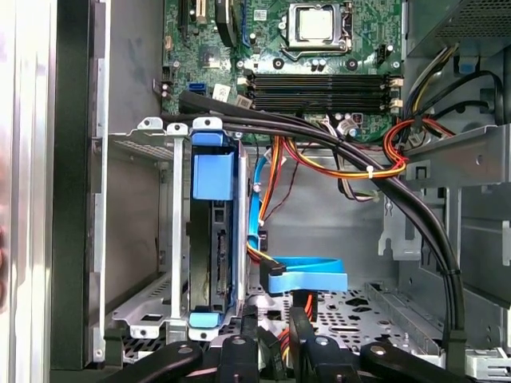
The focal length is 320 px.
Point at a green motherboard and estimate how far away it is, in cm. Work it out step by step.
Location: (197, 57)
Edge pixels: (164, 56), (401, 56)
Size in pixels = 401 - 164 = 237 px
True size ≈ 24.4 cm
Depth = focal length * true size / size in pixels = 320 * 24.4 / 237 = 32.9 cm
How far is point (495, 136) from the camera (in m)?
0.18
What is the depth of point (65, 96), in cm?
17.1
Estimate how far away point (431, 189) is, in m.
0.27
